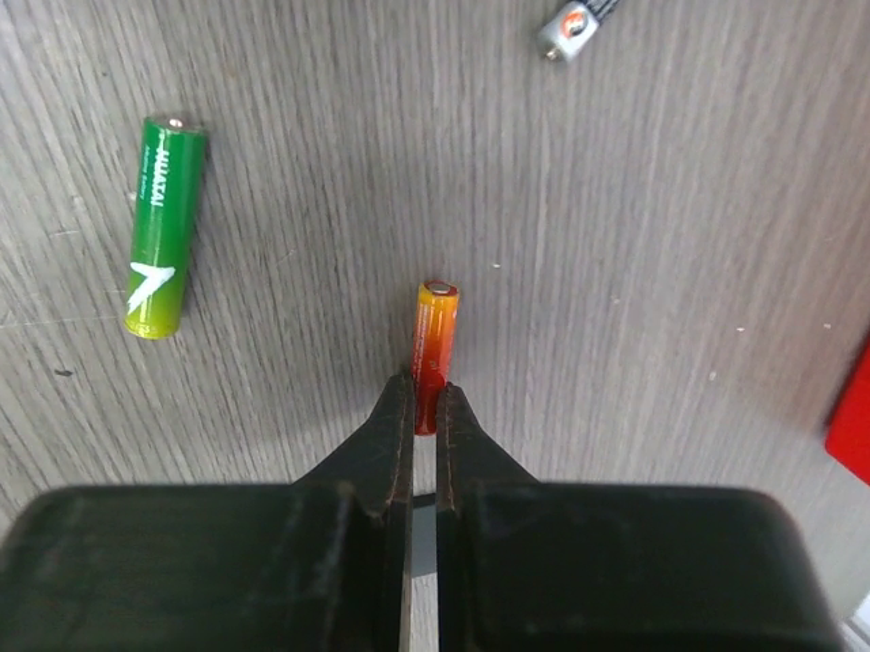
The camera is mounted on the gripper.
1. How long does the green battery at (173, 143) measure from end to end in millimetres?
43
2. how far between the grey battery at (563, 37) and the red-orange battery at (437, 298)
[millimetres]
62
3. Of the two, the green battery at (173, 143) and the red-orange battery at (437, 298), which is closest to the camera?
green battery
